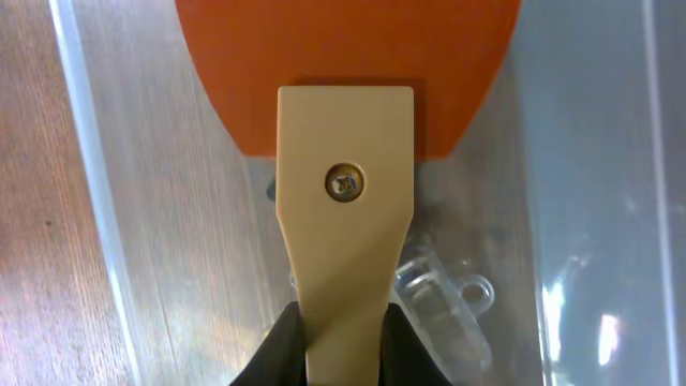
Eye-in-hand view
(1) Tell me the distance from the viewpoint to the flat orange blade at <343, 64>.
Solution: ~77 millimeters
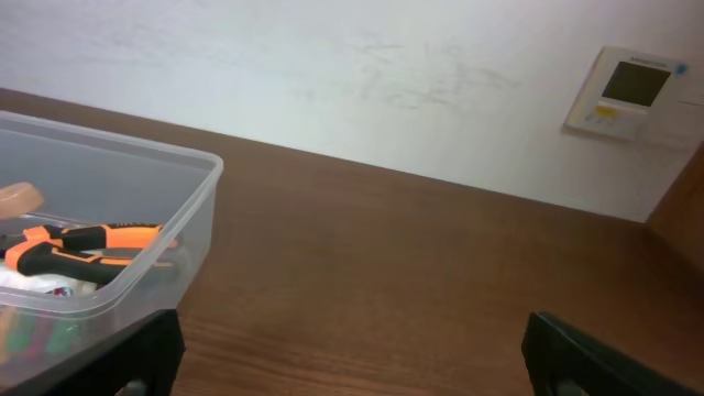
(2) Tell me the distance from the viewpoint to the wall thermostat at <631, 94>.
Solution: ~535 millimeters
